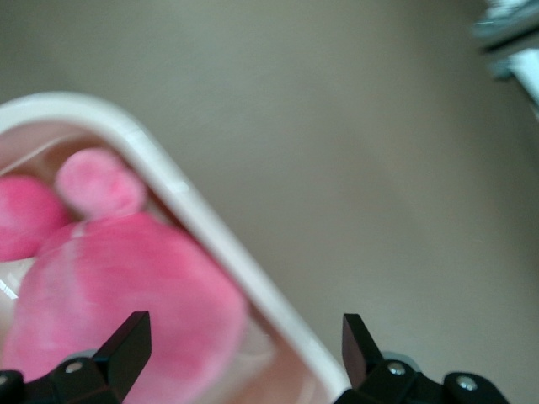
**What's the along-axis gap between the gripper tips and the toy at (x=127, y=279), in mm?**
That'd be 58 millimeters.

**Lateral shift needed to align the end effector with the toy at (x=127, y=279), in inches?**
Something like 3.4 inches to the left.

